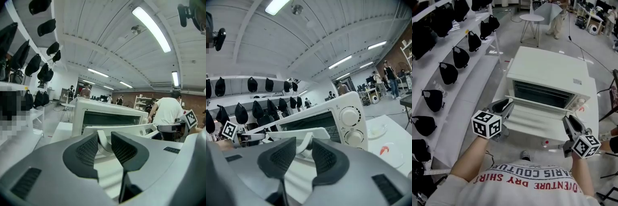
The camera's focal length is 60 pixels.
The distance between the camera and pixel (341, 89) comes out to 2.24m.
Comparing how far pixel (266, 119) and pixel (316, 147) are from the camera, the nearer is pixel (316, 147).
The camera is separated from pixel (279, 54) by 1.61m.
Measured from the camera, the closer of pixel (301, 79) and pixel (330, 87) is pixel (301, 79).
